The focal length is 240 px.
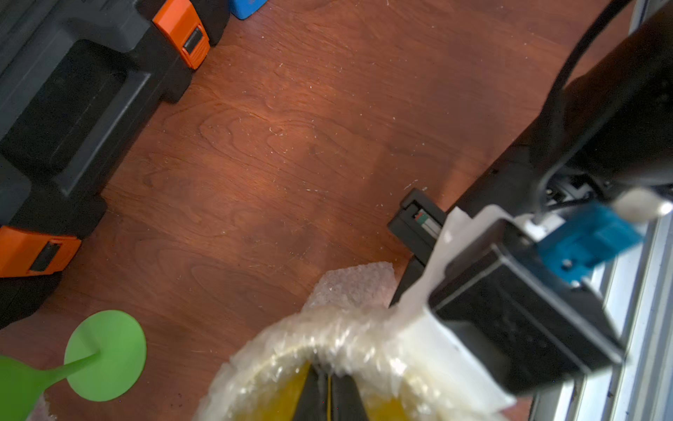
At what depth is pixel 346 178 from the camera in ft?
0.80

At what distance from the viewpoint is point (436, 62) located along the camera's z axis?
0.26 metres

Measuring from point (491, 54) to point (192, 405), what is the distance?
1.488ft

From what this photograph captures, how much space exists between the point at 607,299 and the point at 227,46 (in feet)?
1.52

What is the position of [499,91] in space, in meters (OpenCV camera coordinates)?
(0.184, -0.126, 0.259)

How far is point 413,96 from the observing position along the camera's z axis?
0.26 m

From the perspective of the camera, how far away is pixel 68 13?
0.601ft

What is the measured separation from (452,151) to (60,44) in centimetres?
35.0

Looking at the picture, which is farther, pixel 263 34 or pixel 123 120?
pixel 263 34

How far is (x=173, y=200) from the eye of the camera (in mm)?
238

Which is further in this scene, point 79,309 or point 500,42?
point 500,42

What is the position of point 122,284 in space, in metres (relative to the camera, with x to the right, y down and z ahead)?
(-0.204, 0.064, 0.227)

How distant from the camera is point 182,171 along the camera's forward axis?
24.3 cm

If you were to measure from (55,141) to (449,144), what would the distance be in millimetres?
362

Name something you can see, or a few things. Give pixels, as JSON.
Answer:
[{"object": "green wine glass", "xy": [105, 355]}]

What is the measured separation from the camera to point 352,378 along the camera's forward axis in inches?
2.92

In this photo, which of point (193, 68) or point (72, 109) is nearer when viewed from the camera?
point (72, 109)

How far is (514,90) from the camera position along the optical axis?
0.26m
